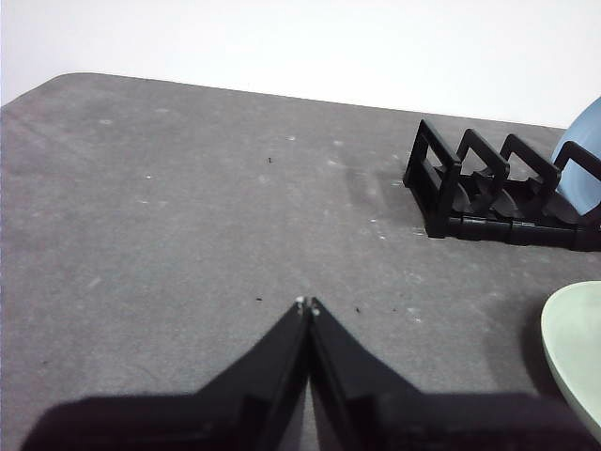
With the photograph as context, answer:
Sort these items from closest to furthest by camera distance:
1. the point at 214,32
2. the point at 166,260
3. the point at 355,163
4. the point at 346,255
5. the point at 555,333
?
the point at 555,333 → the point at 166,260 → the point at 346,255 → the point at 355,163 → the point at 214,32

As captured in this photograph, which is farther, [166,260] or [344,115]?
[344,115]

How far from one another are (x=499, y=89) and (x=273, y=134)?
0.447 m

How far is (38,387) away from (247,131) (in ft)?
1.392

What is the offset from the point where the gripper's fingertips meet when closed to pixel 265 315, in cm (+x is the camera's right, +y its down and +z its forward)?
(-2.9, 3.5, 16.2)

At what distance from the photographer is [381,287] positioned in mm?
338

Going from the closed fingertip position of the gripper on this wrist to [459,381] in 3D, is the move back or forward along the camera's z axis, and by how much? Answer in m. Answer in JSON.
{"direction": "forward", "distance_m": 0.137}

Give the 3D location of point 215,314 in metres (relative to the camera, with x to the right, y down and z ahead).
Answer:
(-0.062, 0.060, 0.290)

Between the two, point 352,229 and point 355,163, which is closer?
point 352,229

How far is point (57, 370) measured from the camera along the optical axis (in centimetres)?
23.9

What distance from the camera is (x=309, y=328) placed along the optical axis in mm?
110

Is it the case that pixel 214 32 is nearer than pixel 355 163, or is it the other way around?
pixel 355 163

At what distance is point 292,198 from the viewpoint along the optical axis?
441 millimetres

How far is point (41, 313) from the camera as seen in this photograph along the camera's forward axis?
271mm

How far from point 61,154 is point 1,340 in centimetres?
26.3

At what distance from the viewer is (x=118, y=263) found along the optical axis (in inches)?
12.58

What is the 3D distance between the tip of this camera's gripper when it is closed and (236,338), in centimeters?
15.6

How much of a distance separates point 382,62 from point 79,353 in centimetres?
65.6

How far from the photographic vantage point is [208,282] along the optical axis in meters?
0.315

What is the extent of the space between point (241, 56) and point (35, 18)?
32.8 centimetres

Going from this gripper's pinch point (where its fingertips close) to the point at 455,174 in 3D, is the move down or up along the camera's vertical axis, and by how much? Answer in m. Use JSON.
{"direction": "up", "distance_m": 0.074}

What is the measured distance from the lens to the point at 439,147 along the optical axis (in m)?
0.423

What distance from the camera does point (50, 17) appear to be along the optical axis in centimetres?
67.5

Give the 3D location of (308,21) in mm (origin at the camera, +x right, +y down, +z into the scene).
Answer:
(2, -333, 694)

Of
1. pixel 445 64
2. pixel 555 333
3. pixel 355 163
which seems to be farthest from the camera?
pixel 445 64

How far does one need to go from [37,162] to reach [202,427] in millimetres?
472

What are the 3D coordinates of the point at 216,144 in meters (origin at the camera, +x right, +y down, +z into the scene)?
(-0.113, -0.102, 0.532)
